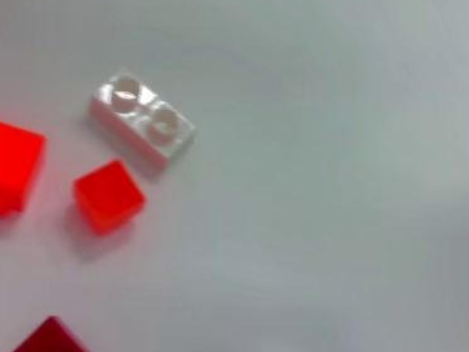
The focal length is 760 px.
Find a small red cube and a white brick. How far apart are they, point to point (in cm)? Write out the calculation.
Small red cube: pixel (107, 197), depth ≈ 21.7 cm
White brick: pixel (144, 117), depth ≈ 23.4 cm
Offset in the image plane ≈ 2.5 cm
Depth offset = 23.4 - 21.7 = 1.7 cm
Distance = √(offset in the image plane² + depth offset²) = √(2.5² + 1.7²) = 3.0 cm
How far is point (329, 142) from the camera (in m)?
0.255
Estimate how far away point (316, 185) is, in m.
0.247
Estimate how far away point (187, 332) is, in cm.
21.7
